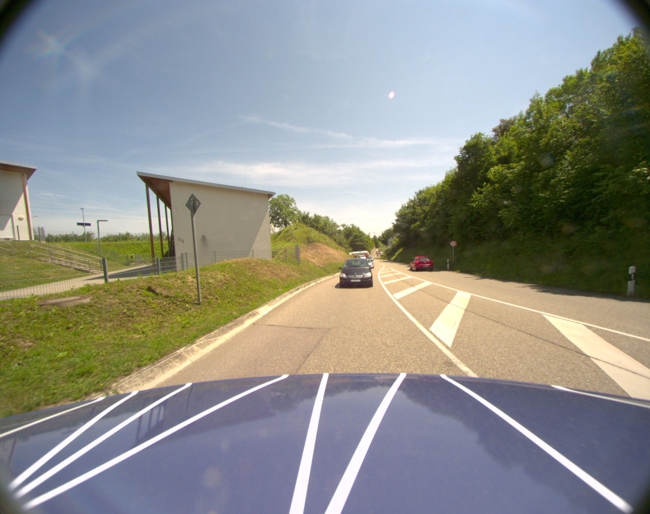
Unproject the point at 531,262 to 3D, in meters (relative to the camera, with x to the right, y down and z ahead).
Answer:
(12.64, 0.15, 14.06)

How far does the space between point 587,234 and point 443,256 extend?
17852 mm

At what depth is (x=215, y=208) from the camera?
659 inches

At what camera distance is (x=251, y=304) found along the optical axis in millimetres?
7847

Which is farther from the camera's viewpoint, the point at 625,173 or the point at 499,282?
the point at 499,282

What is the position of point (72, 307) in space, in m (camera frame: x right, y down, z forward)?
(-5.18, 0.98, 4.65)

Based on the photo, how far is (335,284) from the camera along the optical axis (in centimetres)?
1554

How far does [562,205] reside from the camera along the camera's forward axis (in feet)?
38.7

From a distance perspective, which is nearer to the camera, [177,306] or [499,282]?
[177,306]

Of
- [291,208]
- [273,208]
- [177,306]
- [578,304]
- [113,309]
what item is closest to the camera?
[113,309]

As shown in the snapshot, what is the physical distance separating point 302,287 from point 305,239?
18.6 metres

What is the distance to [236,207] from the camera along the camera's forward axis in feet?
57.0

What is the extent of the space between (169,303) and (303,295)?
5.66m

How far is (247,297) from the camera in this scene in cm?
849

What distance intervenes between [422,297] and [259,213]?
13660mm

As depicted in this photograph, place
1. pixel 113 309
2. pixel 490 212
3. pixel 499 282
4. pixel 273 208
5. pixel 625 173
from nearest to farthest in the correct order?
pixel 113 309 < pixel 625 173 < pixel 499 282 < pixel 490 212 < pixel 273 208

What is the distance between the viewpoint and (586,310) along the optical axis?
6.89 m

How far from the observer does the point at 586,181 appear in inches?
427

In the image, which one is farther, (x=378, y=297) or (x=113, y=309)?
(x=378, y=297)

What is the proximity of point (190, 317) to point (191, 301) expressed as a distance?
891mm

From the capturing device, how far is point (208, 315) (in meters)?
6.27

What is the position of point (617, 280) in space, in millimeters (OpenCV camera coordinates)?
(11302, 804, 8872)

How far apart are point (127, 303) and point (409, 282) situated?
14401 mm
